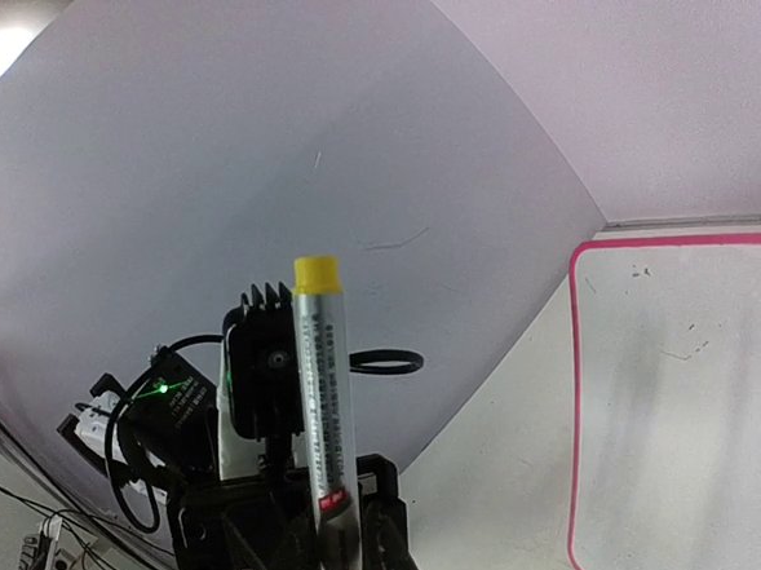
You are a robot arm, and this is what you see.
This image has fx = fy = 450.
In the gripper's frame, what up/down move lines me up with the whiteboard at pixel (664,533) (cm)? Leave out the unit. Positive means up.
-15.3
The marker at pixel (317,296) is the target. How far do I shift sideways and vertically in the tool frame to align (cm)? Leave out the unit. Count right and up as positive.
[-0.7, 4.9]
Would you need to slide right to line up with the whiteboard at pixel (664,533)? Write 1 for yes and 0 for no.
1
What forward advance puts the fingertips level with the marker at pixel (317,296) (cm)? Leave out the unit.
2.4
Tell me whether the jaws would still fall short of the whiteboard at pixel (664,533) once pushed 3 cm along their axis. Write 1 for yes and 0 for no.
1
